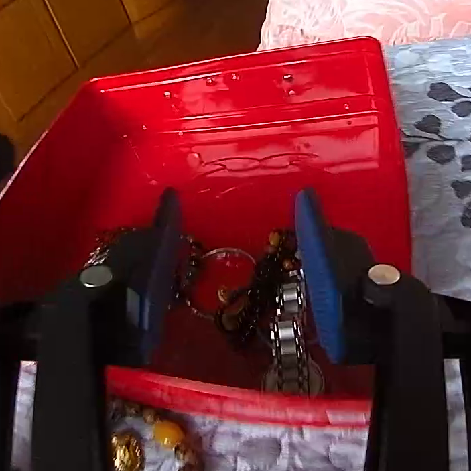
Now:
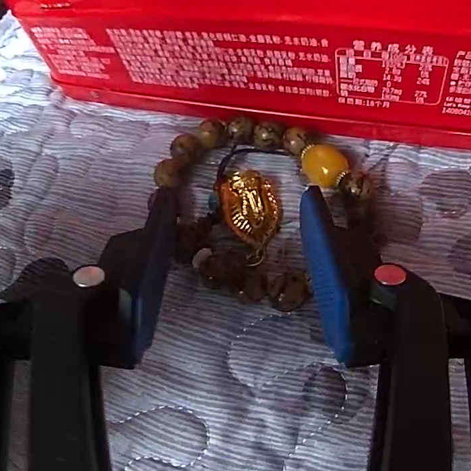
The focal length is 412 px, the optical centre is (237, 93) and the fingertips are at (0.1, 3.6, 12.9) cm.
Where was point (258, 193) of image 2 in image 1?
[127, 447]
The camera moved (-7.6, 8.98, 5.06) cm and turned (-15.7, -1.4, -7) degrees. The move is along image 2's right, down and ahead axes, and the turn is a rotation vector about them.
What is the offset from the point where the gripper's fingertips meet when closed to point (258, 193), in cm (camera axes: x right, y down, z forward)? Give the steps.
Same point in image 1: (127, 447)
Lens distortion: too large to triangulate
Depth ≈ 13.2 cm
Right of the camera = (x − centre x) × depth / focal length = (258 − 237) × 13.2 / 412 = 0.7 cm
Down from the camera = (y − centre y) × depth / focal length = (193 − 93) × 13.2 / 412 = 3.2 cm
From the fingertips = (right, down, depth) − fingertips = (0.7, 3.2, 13.2) − (0.1, 3.6, 12.9) = (0.6, -0.4, 0.3) cm
Between the fingers? yes
